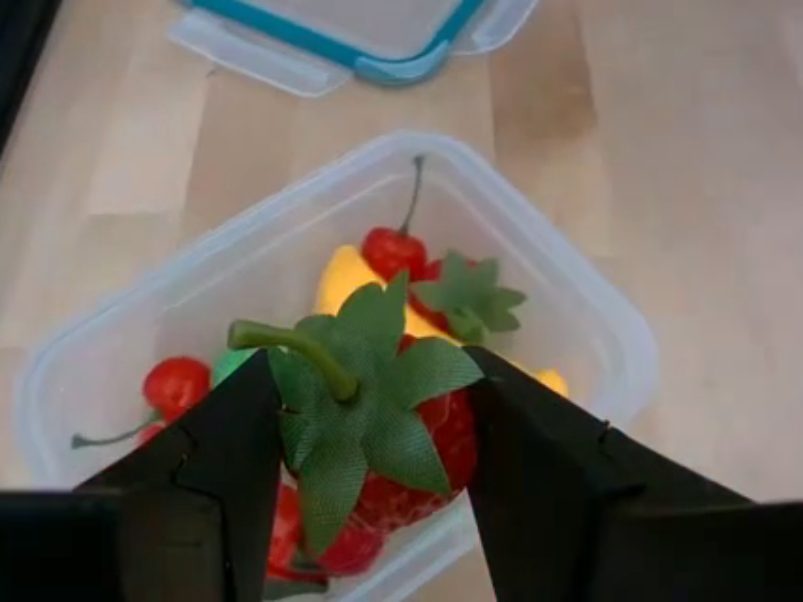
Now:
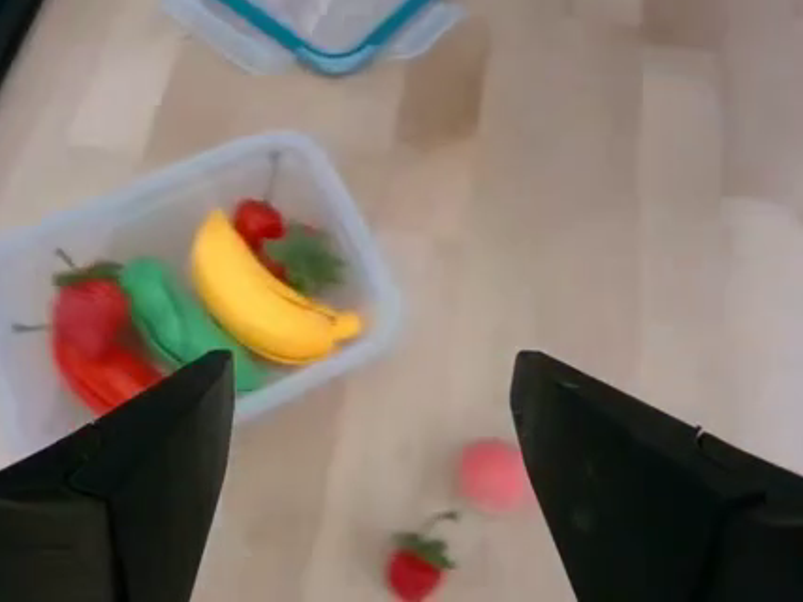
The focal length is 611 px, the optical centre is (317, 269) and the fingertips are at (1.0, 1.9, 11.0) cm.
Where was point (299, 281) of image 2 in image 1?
[474, 331]
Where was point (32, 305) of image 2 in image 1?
[93, 415]
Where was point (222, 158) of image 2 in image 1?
[333, 180]
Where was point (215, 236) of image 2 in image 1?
[347, 281]
